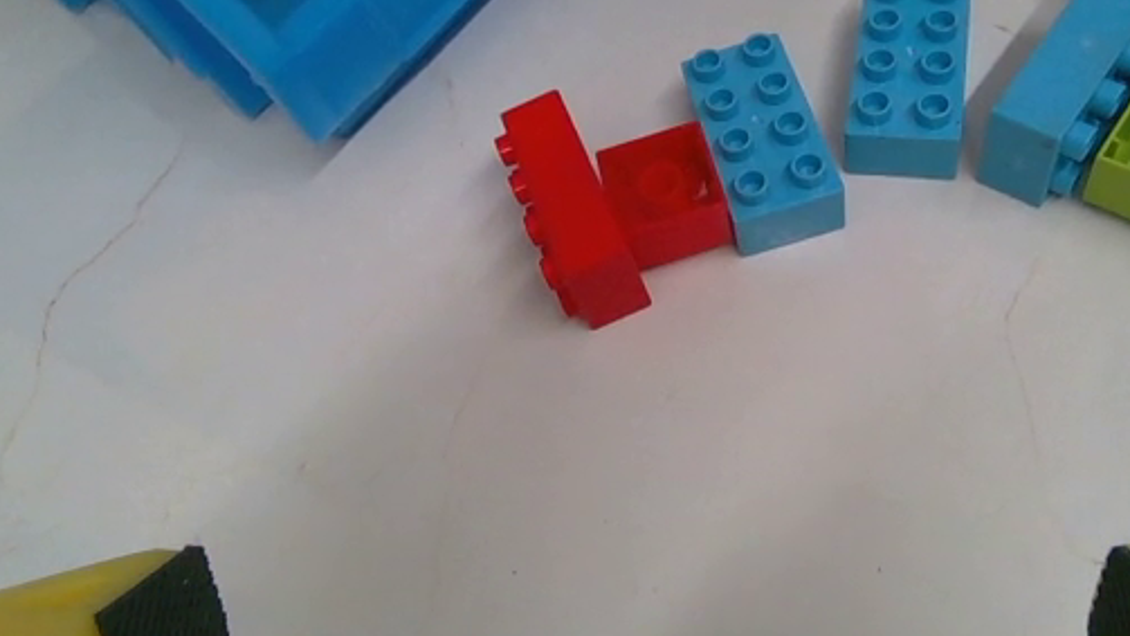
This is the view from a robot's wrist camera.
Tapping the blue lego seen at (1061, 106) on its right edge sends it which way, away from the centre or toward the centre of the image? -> toward the centre
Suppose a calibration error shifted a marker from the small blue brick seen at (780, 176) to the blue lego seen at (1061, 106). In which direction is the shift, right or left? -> right
